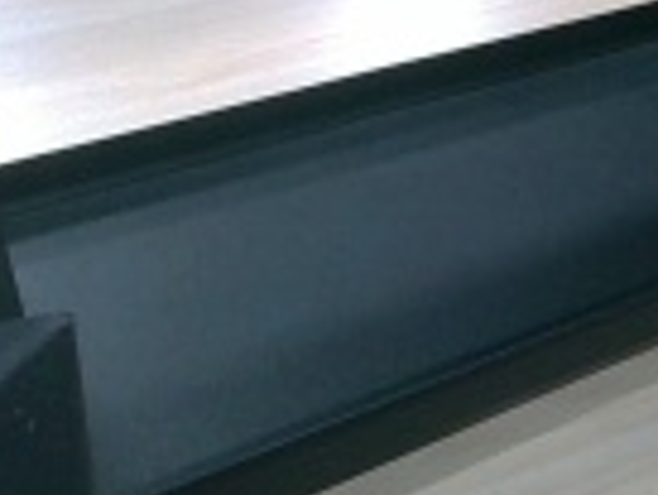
Query: How far away from the viewer does the spot at <420, 88> sit, in metres?
Result: 0.275
Query: Which is farther away in this picture, the spot at <228, 281> or the spot at <554, 334>?
Result: spot at <228, 281>
Query: Need depth of the spot at <127, 410> from the camera. (Unit: metres)
Result: 0.184
